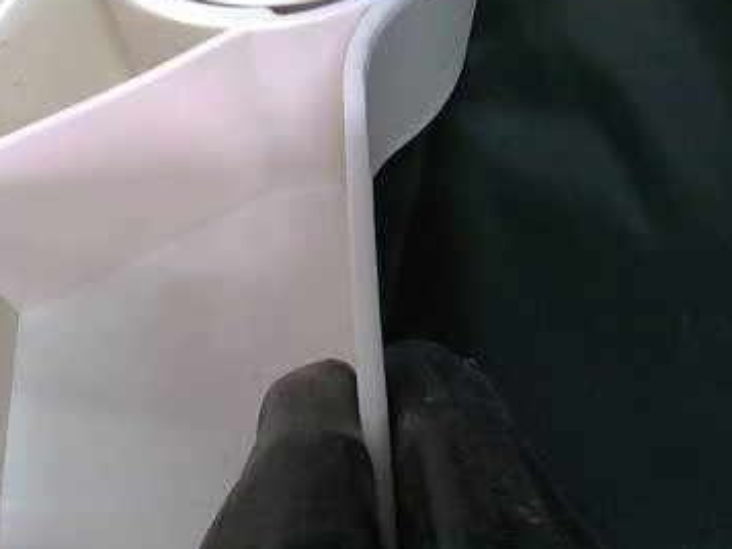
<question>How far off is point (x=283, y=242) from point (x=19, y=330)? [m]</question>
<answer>0.051 metres</answer>
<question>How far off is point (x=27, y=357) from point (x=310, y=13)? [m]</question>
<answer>0.077 metres</answer>
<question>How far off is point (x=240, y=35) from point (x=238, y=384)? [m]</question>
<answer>0.054 metres</answer>
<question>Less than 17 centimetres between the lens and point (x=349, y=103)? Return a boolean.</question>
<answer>true</answer>
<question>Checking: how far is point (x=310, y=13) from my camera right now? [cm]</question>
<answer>11.9 centimetres</answer>
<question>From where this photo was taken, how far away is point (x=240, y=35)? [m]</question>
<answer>0.116 metres</answer>
